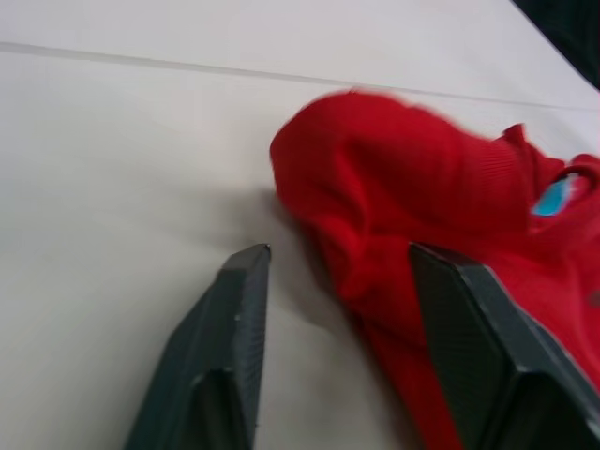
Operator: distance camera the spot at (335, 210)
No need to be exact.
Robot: roughly 0.10 m
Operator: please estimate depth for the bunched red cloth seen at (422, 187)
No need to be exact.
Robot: roughly 0.10 m
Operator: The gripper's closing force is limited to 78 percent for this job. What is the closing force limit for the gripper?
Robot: The closing force limit is 78 percent.
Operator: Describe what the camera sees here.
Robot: A bunched piece of red fabric with a small patch of light blue lies on a pale, plain surface. Two dark gripper fingers reach in from the bottom of the view, and a thin line runs across the surface near the top. A dark shape also shows in the upper right corner.
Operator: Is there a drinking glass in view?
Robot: No, there isn't.
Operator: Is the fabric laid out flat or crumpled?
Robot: The fabric is crumpled and bunched up.
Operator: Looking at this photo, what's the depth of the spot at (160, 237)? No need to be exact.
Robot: roughly 0.10 m
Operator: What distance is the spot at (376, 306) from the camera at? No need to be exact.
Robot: roughly 0.10 m
